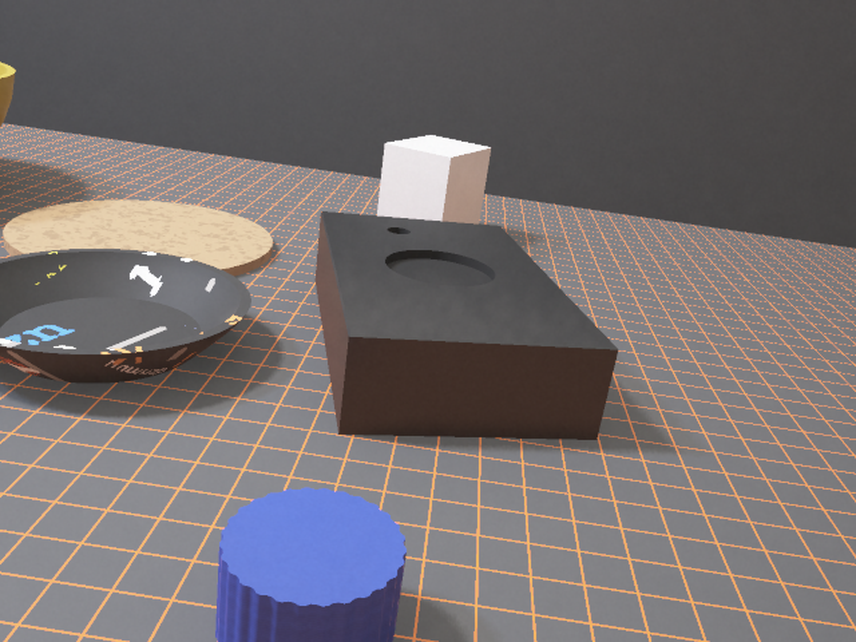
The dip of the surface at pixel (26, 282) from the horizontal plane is 46°.
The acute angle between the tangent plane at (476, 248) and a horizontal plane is 0°.
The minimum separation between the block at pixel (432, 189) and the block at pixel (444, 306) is 4.8 centimetres.
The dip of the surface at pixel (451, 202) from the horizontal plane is 89°.
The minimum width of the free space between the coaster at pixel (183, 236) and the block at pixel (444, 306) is 2.4 centimetres.
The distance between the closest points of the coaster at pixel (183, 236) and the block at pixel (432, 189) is 5.3 centimetres.
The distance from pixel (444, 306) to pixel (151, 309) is 9.8 centimetres.
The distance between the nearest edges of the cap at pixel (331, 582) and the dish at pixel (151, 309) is 7.2 centimetres.
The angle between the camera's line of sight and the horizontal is 21°.
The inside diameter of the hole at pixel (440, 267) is 3.5 centimetres.
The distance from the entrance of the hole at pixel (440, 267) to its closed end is 0.3 centimetres.
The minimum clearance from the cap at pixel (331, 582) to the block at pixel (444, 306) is 5.2 centimetres.
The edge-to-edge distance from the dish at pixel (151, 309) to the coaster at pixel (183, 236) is 1.3 centimetres.
